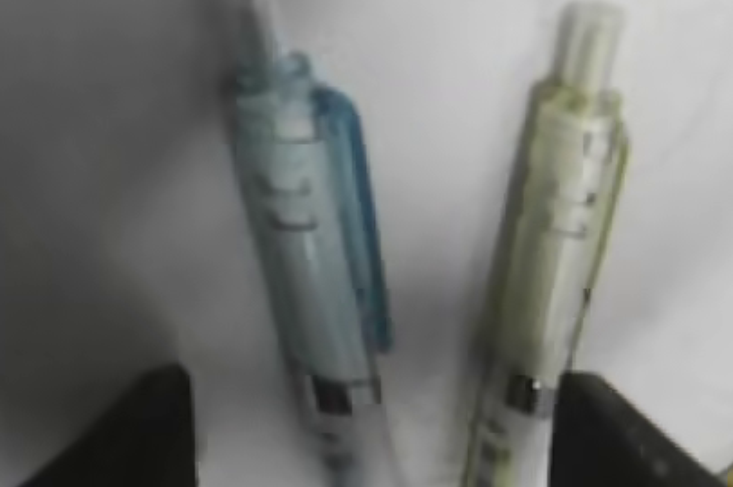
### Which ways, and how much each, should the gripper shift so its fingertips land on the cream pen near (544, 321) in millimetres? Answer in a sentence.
Go 24 millimetres to the right, 12 millimetres up and 9 millimetres forward.

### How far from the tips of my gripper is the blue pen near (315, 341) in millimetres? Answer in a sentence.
It measures 16 millimetres.

